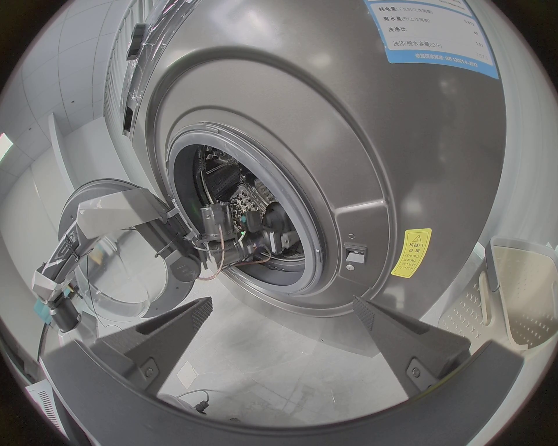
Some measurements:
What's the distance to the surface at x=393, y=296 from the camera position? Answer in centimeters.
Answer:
around 12.8 centimeters
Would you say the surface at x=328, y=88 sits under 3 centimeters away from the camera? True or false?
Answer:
false
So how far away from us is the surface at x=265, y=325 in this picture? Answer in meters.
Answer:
around 0.525 meters
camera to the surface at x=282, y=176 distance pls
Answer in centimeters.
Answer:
around 12.3 centimeters
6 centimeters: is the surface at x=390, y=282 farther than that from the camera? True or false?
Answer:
true
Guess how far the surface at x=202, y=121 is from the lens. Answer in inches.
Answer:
around 5.2 inches
